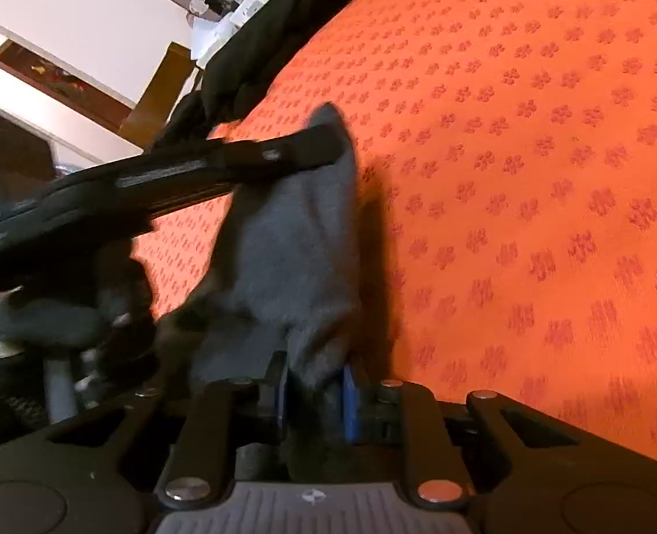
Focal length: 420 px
distance camera to point (132,272) ... 7.9 inches.
point (165,14) distance from lens ... 44.1 inches.
lens-to-point (465,130) distance ... 9.0 inches.
